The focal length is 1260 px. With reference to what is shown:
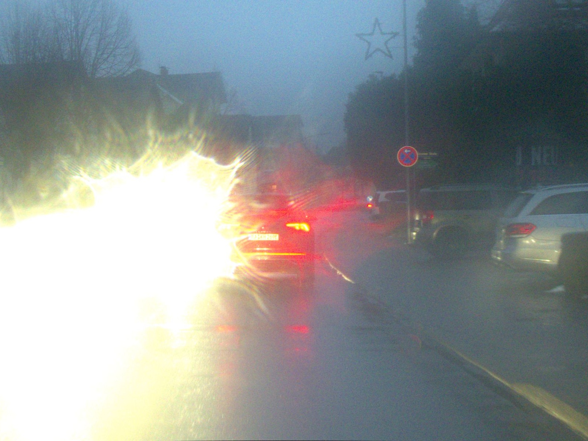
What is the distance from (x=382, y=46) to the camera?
36.7m

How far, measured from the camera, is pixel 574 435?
8.23m

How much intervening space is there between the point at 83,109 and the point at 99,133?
5.52 feet

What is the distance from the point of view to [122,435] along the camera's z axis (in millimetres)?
8144

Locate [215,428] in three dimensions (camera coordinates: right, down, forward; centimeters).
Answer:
(-53, 139, 845)

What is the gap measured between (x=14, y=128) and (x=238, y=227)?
84.8 ft

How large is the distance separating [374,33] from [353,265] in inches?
661

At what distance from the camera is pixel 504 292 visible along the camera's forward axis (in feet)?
60.6

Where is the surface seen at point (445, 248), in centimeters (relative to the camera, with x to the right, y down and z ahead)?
(329, 60, 2739)

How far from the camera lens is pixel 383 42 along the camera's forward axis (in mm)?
36627

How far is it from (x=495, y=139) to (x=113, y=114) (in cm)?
1673

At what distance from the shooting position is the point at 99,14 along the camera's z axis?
58.8m

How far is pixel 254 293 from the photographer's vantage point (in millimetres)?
20915

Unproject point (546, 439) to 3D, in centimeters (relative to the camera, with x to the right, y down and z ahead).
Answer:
(166, 143, 832)

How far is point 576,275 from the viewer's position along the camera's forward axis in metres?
17.6

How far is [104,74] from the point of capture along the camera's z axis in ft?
160

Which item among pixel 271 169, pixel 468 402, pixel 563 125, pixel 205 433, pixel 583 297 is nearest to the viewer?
pixel 205 433

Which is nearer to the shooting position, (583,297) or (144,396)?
(144,396)

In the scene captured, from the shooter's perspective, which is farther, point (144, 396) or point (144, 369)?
point (144, 369)

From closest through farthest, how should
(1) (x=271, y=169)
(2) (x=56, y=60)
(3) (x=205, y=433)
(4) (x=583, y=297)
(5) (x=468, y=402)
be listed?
(3) (x=205, y=433)
(5) (x=468, y=402)
(4) (x=583, y=297)
(1) (x=271, y=169)
(2) (x=56, y=60)

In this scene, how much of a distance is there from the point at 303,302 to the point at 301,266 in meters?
0.60

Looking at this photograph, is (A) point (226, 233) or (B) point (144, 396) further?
(A) point (226, 233)

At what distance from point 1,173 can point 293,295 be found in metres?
26.3
